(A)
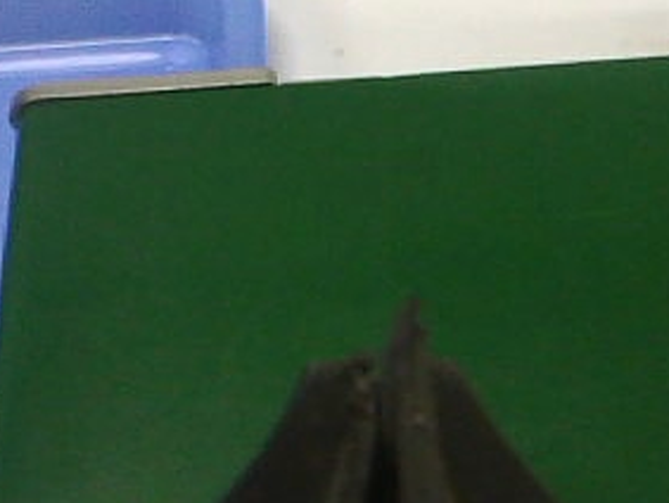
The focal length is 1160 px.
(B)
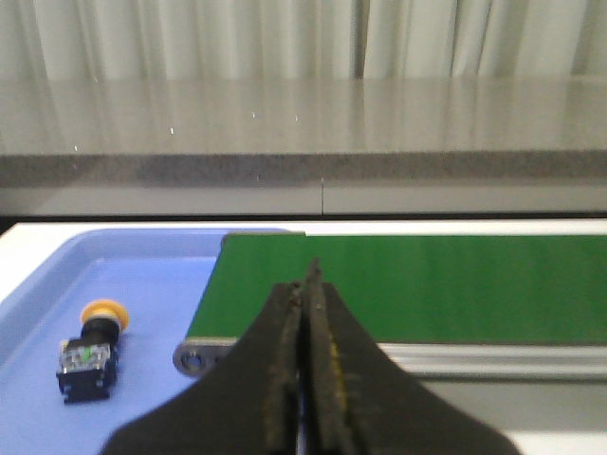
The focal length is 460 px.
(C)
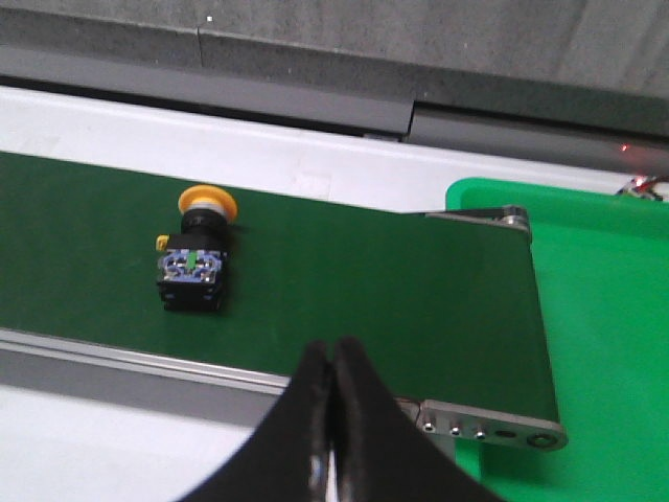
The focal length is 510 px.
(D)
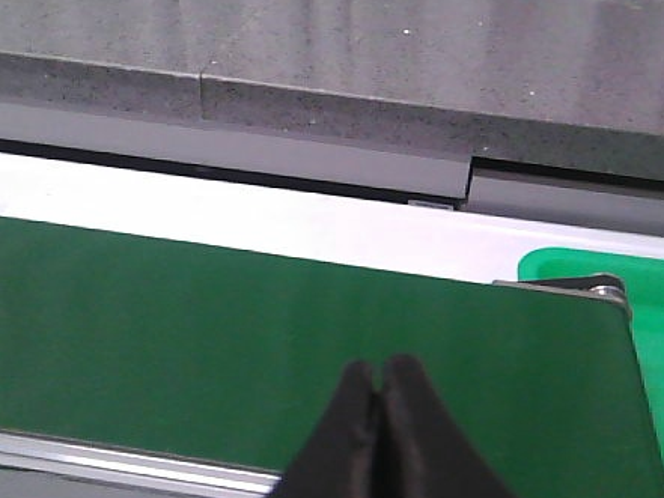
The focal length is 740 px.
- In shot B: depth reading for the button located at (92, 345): 35.6 centimeters.
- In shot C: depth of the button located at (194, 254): 30.2 centimeters.
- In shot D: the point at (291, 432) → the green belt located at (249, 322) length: 7.5 centimeters.
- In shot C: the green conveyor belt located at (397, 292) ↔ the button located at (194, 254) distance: 13.1 centimeters.
